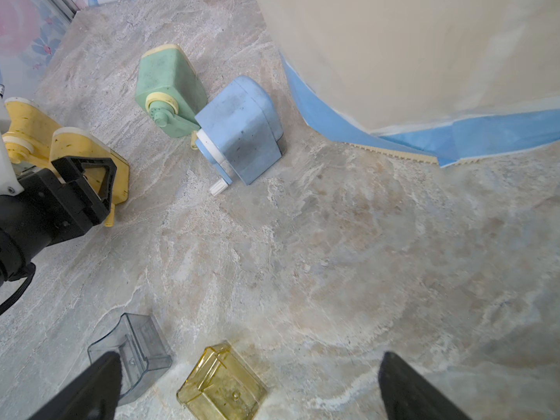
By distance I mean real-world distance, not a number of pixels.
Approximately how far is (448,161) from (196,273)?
24.2 cm

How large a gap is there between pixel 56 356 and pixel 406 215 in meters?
0.407

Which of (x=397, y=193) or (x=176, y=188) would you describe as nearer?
(x=397, y=193)

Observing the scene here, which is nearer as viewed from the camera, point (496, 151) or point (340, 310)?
point (496, 151)

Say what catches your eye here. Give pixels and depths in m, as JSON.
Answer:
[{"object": "yellow tray", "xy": [222, 391], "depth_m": 0.230}, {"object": "tabletop", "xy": [382, 246], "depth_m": 0.247}]

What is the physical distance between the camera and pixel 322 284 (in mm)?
246

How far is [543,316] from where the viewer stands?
20.7 cm

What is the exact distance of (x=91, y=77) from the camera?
452 millimetres

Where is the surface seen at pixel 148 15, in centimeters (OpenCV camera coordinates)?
(-24.9, -34.1, 47.8)

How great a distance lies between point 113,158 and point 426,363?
15.05 inches

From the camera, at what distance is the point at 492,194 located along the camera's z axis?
0.798ft

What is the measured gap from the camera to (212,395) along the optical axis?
9.06 inches

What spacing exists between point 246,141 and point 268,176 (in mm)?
64

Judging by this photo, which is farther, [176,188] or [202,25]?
[202,25]

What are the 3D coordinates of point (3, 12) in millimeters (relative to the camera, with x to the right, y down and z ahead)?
(-555, -371, 479)

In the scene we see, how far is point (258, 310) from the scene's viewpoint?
24.9 cm

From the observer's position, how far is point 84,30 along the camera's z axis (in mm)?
519

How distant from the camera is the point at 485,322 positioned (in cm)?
21.2
